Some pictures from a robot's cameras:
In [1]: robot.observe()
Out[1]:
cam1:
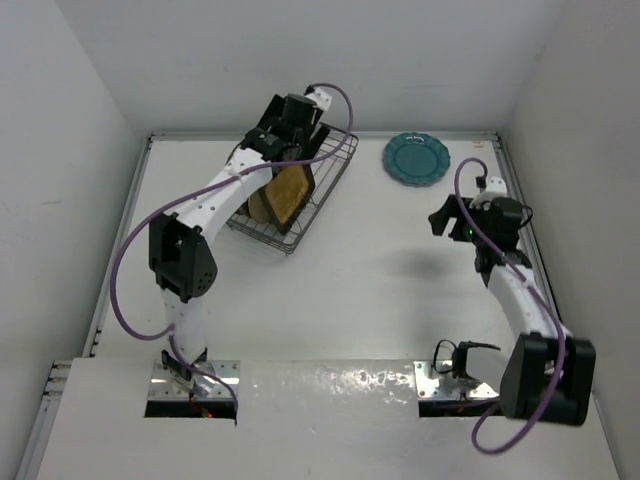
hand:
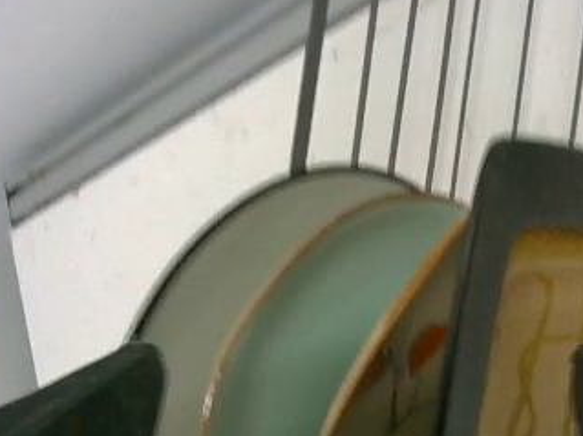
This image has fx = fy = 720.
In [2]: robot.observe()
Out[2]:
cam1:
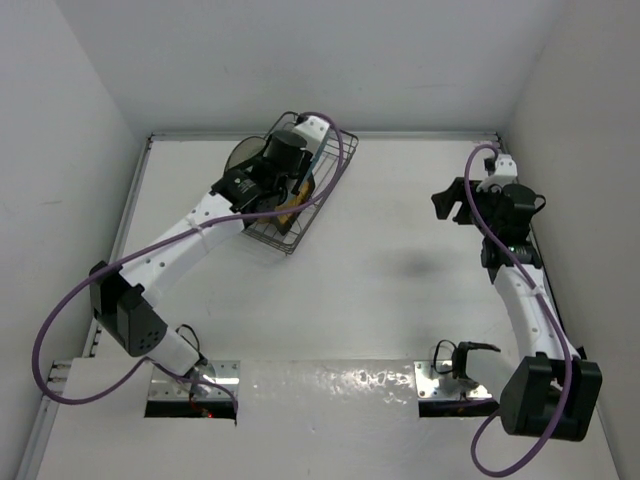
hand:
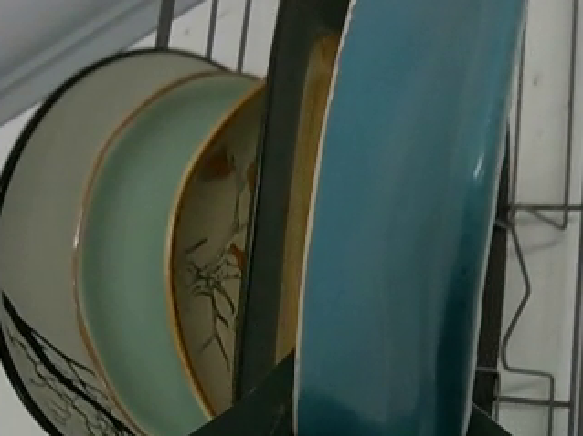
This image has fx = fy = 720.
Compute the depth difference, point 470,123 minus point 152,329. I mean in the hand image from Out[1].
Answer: 0.158 m.
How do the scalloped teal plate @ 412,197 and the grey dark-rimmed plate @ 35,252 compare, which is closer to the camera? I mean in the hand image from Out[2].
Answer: The scalloped teal plate.
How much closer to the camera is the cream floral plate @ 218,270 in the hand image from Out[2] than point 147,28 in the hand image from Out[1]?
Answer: 0.236 m.
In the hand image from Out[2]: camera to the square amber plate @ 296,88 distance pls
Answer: 0.270 m.
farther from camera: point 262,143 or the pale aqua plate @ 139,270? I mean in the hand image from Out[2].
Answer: The pale aqua plate @ 139,270.
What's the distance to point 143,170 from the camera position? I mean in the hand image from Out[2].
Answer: 0.316 m.
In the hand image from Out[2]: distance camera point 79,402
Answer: 0.320 m.
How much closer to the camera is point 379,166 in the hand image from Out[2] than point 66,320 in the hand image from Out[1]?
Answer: 0.498 m.
